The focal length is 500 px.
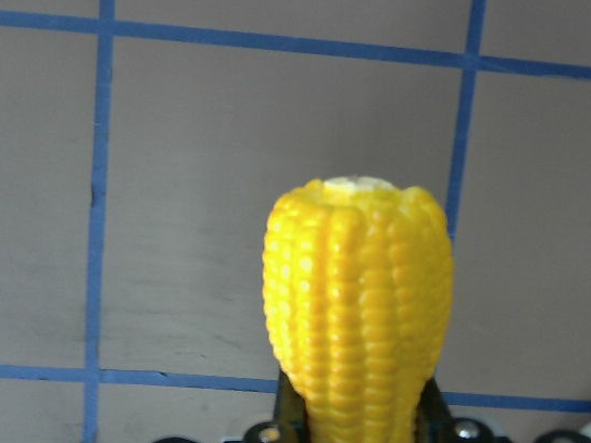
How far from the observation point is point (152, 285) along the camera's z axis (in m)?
0.355

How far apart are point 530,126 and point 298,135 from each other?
0.520ft

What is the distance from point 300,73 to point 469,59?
0.113m

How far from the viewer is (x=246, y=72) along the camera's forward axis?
32.9cm

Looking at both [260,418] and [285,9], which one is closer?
[285,9]

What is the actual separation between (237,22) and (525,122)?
204 millimetres

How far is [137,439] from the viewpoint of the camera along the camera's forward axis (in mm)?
374

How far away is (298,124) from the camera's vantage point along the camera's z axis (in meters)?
0.335

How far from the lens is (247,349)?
1.188ft

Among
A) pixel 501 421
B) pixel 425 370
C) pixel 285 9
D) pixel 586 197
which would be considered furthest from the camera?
pixel 501 421

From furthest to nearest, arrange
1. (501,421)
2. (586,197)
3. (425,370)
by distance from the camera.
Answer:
1. (501,421)
2. (586,197)
3. (425,370)

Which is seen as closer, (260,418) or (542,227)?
(542,227)

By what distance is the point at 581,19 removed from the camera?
322 mm

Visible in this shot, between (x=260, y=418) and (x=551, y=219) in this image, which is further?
(x=260, y=418)

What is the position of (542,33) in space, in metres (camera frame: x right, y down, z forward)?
(0.164, -0.125, 0.324)

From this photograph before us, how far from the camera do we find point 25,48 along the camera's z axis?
328 mm

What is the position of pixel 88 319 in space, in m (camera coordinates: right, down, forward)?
(-0.144, 0.069, 0.359)

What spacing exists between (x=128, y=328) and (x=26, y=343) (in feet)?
0.238

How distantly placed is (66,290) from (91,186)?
0.248 feet

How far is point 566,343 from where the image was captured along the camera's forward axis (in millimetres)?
361

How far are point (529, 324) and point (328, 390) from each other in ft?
0.899

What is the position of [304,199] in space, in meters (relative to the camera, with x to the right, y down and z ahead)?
(0.003, -0.006, 0.142)

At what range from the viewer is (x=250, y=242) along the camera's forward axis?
349 millimetres
